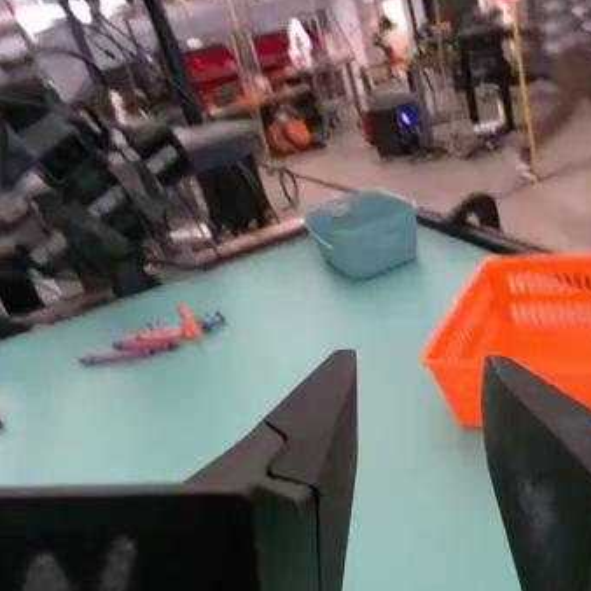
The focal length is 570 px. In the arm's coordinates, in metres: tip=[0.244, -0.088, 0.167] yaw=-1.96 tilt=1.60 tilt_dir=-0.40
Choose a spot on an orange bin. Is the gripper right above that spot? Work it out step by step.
Orange bin: pixel (542, 312)
Going straight down, the gripper lands: below the image
Gap right in the image: about 0.094 m
Gap up in the image: about 0.305 m
Image right, in the arm's axes = (cos(yaw), sin(yaw)) = (cos(-1.96), sin(-1.96)) = (-0.379, -0.925)
Image up, in the arm's axes = (-sin(yaw), cos(yaw)) = (0.925, -0.379)
Move = gap right * image right + gap up * image up = 0.094 * (-0.379, -0.925) + 0.305 * (0.925, -0.379) = (0.246, -0.203) m
New position = tip + move = (0.244, -0.088) + (0.246, -0.203) = (0.490, -0.291) m
Length of the move = sqrt(0.246^2 + (-0.203)^2) = 0.319 m
Lined up (within 0.02 m)? 0.319 >= 0.02, so no
